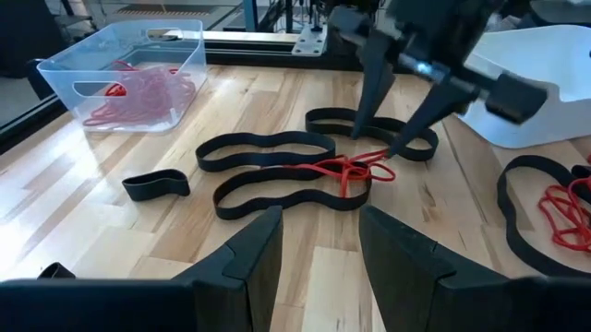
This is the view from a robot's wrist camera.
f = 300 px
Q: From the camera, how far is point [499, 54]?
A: Roughly 38.5 centimeters.
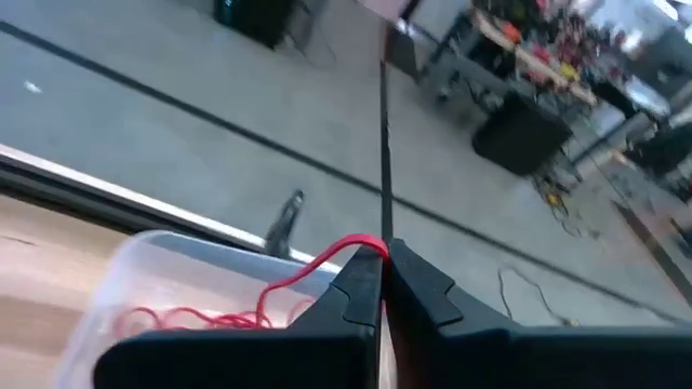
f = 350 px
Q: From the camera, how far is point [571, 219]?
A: Roughly 316.4 centimeters.
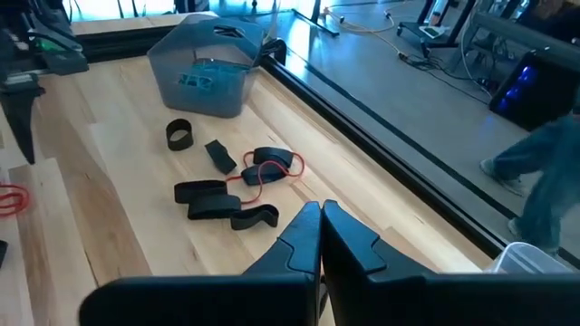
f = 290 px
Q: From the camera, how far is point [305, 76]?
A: Roughly 238.0 centimeters.
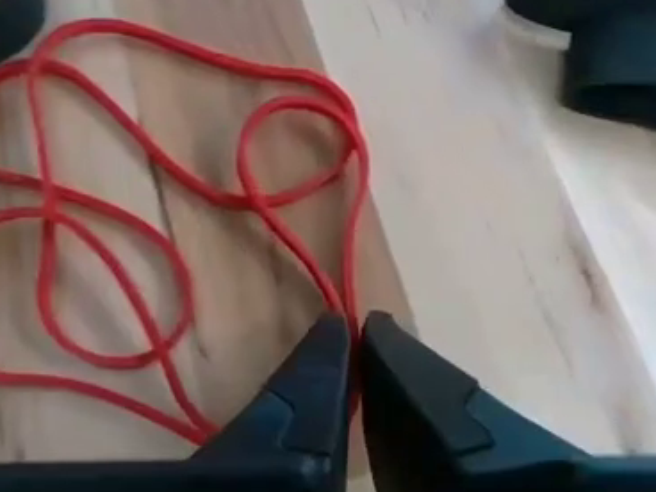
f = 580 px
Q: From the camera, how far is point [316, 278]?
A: Roughly 11.4 centimeters.
